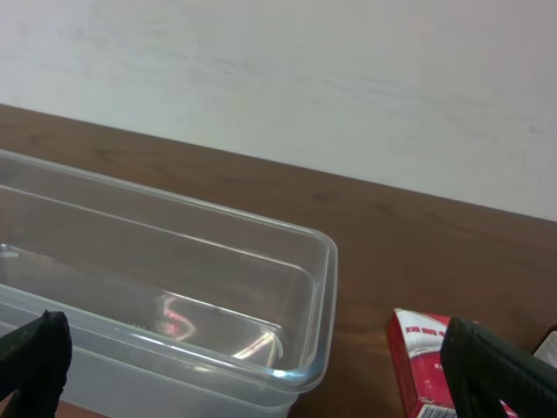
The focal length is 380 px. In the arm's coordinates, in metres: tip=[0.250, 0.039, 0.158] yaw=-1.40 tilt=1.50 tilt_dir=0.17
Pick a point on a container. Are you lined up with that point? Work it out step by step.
Container: at (190, 283)
Spot straight below the gripper: below the image
Gap right in the image ~ -0.047 m
Gap up in the image ~ 0.200 m
Image right, in the arm's axes = (cos(yaw), sin(yaw)) = (cos(-1.40), sin(-1.40)) = (0.170, -0.985)
Image up, in the arm's axes = (-sin(yaw), cos(yaw)) = (0.985, 0.170)
Move = gap right * image right + gap up * image up = -0.047 * (0.170, -0.985) + 0.200 * (0.985, 0.170) = (0.189, 0.080) m
Target = tip + move = (0.250, 0.039) + (0.189, 0.080) = (0.439, 0.119) m
Distance to move = sqrt(0.189**2 + 0.080**2) = 0.205 m
Lined up (within 0.02 m)? 0.205 >= 0.02, so no
